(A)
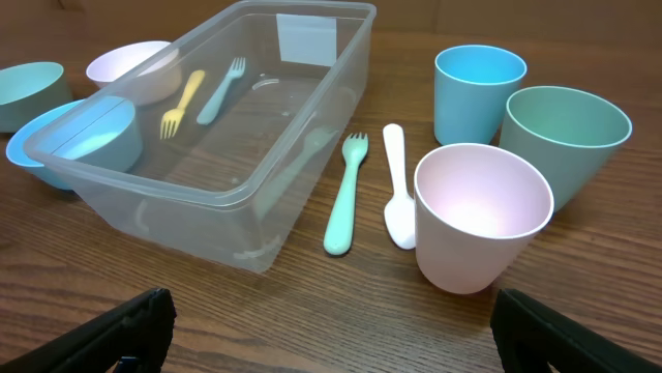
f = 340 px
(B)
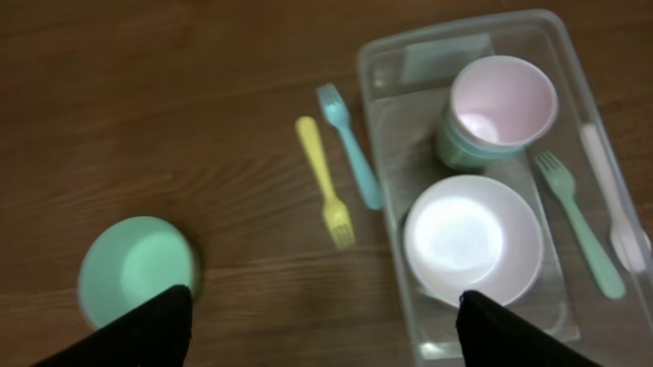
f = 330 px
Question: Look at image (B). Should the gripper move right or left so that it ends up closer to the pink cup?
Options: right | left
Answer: right

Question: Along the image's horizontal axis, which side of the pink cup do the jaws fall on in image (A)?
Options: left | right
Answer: left

